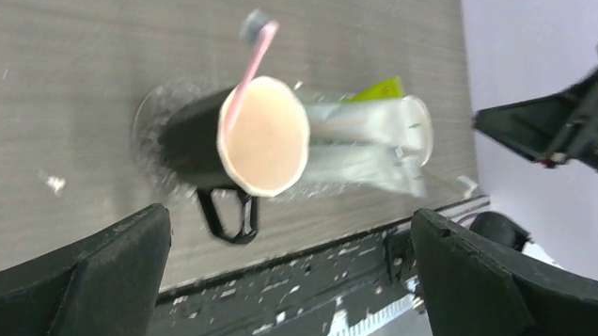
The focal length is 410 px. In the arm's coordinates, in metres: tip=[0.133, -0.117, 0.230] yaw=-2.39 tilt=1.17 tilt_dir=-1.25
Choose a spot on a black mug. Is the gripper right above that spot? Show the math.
Black mug: pixel (250, 164)
Where the gripper would land: (83, 210)
Gap right in the image ≈ 0.070 m
Gap up in the image ≈ 0.031 m
Image right, in the arm's axes = (cos(yaw), sin(yaw)) = (cos(-2.39), sin(-2.39)) = (-0.731, -0.683)
Image up, in the arm's axes = (-sin(yaw), cos(yaw)) = (0.683, -0.731)
Move = gap right × image right + gap up × image up = 0.070 × (-0.731, -0.683) + 0.031 × (0.683, -0.731) = (-0.030, -0.070) m
Target = tip + move = (0.133, -0.117) + (-0.030, -0.070) = (0.103, -0.187) m
Length of the move = √((-0.030)² + (-0.070)²) = 0.076 m
Lined up (within 0.02 m)? 0.076 ≥ 0.02, so no
